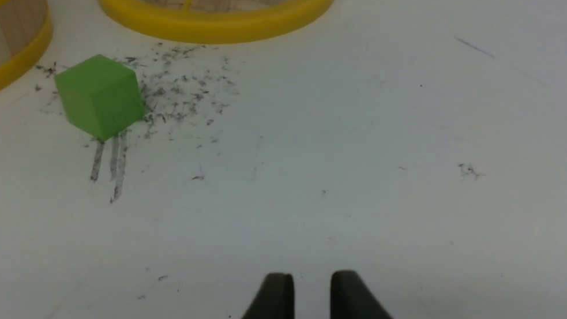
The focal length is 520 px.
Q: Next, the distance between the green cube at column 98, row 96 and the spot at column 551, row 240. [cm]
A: approximately 23.4 centimeters
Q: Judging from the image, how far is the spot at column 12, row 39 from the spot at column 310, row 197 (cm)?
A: approximately 20.7 centimeters
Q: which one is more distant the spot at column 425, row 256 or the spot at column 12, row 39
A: the spot at column 12, row 39
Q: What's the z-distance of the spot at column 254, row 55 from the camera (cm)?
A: approximately 35.1 centimeters
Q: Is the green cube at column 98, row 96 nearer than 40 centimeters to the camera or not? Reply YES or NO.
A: YES
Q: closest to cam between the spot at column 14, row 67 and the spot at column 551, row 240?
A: the spot at column 551, row 240
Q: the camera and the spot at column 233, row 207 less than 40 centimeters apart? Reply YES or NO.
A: YES
